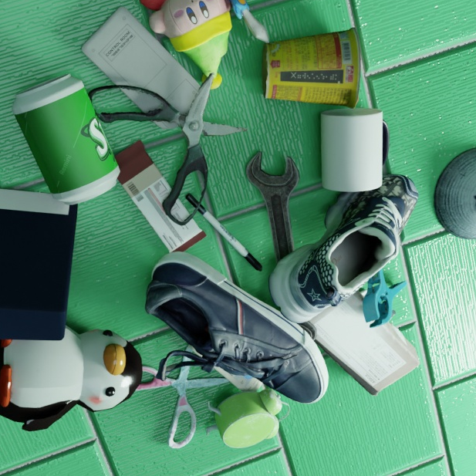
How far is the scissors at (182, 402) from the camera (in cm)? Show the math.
Opposite edges: (142, 383), (226, 383)
Physical size across the line of sight: about 11.9 cm
Apparent size = 226 - 142 = 84 px
Focal length: about 710 px
Distance = focal length * physical size / apparent size = 710 * 11.9 / 84 = 100.6 cm
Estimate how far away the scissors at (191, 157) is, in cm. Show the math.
Opposite edges: (93, 88), (187, 223)
Physical size across the line of sight: about 20.5 cm
Apparent size = sqrt((187 - 93)^2 + (223 - 88)^2) = 165 px
Distance = focal length * physical size / apparent size = 710 * 20.5 / 165 = 88.2 cm
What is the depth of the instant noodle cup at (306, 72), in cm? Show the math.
Opposite edges: (264, 67), (360, 67)
Physical size across the line of sight: about 11.9 cm
Apparent size = 360 - 264 = 96 px
Distance = focal length * physical size / apparent size = 710 * 11.9 / 96 = 88.0 cm
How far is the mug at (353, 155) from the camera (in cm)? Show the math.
Opposite edges: (353, 108), (353, 192)
Physical size across the line of sight: about 11.2 cm
Apparent size = 192 - 108 = 84 px
Distance = focal length * physical size / apparent size = 710 * 11.2 / 84 = 94.7 cm
